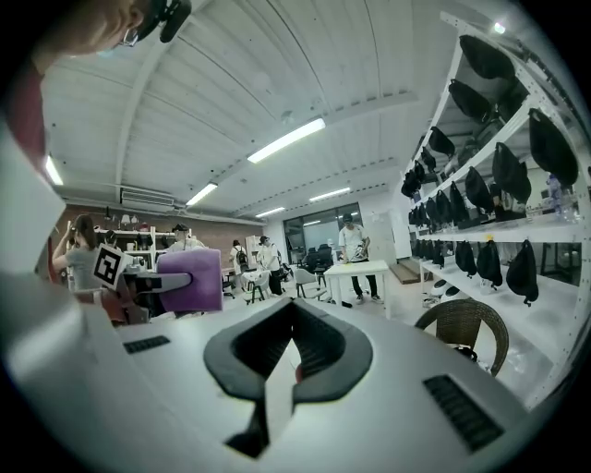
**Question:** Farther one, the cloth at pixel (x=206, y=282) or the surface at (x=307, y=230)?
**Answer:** surface at (x=307, y=230)

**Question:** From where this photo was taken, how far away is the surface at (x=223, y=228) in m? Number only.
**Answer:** 4.77

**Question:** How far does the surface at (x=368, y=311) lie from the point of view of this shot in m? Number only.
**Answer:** 1.83

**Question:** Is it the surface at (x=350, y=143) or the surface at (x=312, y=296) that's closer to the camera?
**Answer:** surface at (x=312, y=296)

